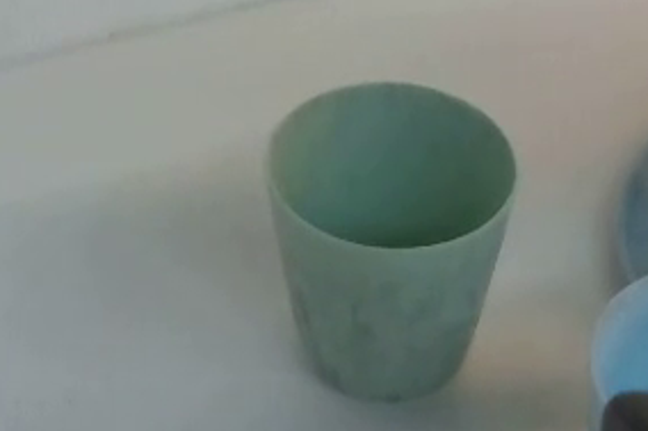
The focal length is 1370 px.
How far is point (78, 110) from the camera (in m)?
0.623
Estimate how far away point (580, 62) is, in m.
0.626
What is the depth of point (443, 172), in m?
0.477
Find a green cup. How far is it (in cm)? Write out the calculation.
Position in the image: (391, 176)
Edges: (391, 83), (391, 400)
Span in the image = 400 − 83 = 317 px
Actual span ≈ 11.0 cm
Depth = focal length × actual span / span in the image = 1370 × 11.0 / 317 = 47.5 cm
